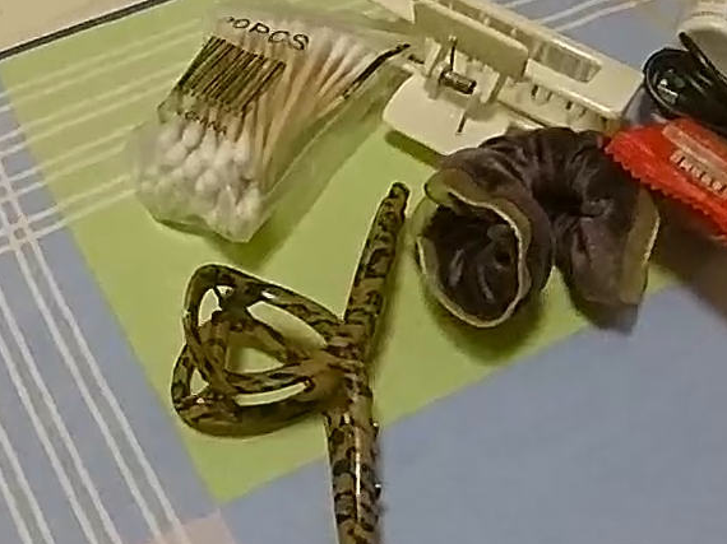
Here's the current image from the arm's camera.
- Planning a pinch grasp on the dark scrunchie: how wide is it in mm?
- about 61 millimetres
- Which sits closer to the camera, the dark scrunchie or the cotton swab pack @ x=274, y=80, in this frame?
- the dark scrunchie
